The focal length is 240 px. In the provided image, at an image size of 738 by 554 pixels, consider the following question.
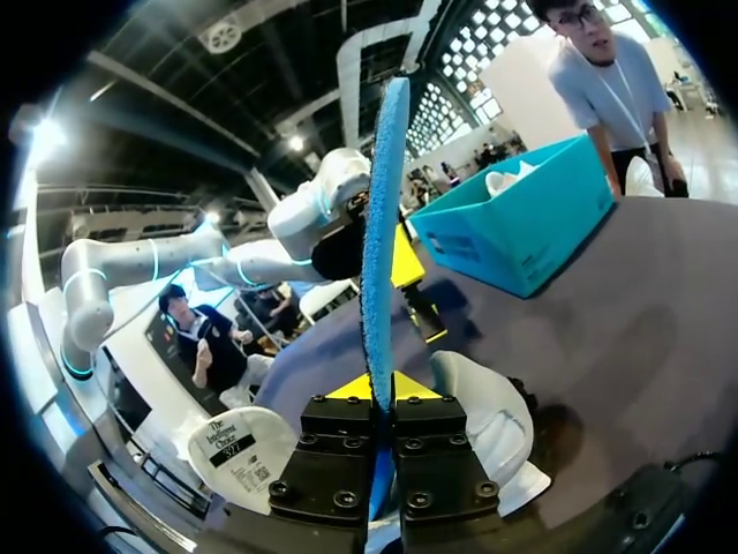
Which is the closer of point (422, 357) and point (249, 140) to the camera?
point (422, 357)

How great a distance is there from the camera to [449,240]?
427mm

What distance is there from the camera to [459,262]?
17.60 inches

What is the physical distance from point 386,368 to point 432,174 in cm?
704.6

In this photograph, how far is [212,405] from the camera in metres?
2.251

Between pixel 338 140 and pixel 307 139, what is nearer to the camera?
pixel 307 139

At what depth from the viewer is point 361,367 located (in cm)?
40.5

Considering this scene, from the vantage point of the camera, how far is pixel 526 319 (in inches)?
10.01

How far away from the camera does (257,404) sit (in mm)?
537

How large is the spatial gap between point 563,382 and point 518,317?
11.9cm

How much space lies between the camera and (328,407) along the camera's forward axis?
3.04 inches

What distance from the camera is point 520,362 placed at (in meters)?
0.210

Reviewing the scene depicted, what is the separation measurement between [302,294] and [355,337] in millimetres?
3005

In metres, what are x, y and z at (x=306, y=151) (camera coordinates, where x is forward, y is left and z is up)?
(5.943, 2.256, 3.766)

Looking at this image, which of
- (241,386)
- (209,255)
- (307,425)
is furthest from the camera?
(241,386)

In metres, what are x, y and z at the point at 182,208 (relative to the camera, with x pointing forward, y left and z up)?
(4.310, 5.097, 1.900)

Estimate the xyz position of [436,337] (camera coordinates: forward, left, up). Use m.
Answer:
(0.220, -0.048, -0.050)

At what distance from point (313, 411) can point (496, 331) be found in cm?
25.9

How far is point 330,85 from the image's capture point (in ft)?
13.186

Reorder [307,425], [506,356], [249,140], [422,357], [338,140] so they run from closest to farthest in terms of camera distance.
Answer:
[307,425]
[506,356]
[422,357]
[249,140]
[338,140]

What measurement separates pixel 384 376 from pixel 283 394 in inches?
20.97

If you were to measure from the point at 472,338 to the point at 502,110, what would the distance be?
21.431 feet

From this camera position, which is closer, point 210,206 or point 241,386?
point 241,386
